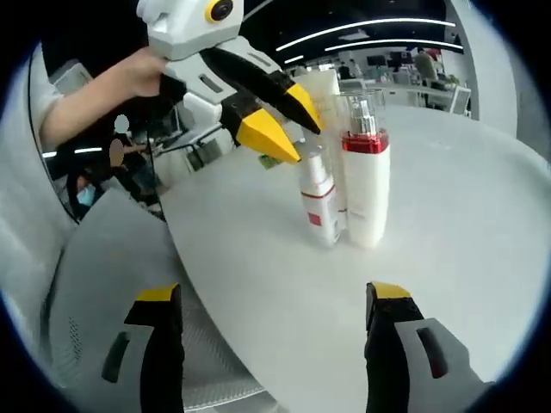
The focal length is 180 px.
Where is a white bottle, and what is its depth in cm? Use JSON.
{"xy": [318, 191], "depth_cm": 15.9}
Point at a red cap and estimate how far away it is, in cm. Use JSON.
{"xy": [355, 142], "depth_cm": 12.7}
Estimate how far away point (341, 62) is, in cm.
391.4
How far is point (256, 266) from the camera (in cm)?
22.4
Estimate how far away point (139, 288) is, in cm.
21.7
